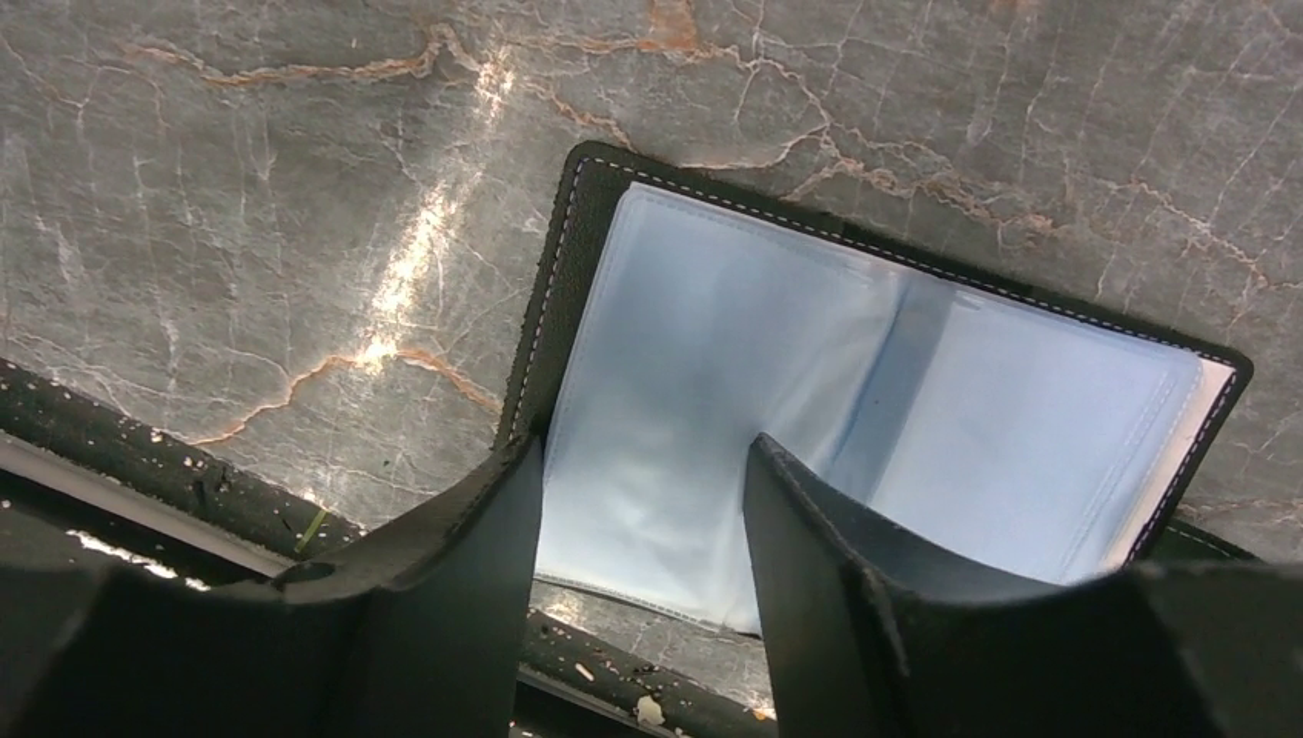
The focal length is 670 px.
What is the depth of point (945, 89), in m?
0.13
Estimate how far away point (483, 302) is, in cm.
14.7
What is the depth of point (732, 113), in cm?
13.5
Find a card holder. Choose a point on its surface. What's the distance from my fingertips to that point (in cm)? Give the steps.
Where the fingertips would meet: pixel (643, 448), depth ≈ 14.9 cm
Card holder: pixel (997, 411), depth ≈ 14.5 cm
Forward = object depth - fingertip depth = 14.5 - 14.9 = -0.4 cm
Right of the fingertips ≈ 7.8 cm
Down from the fingertips ≈ -0.8 cm
Total distance = √(forward² + right² + down²) = √((-0.4)² + 7.8² + (-0.8)²) = 7.9 cm
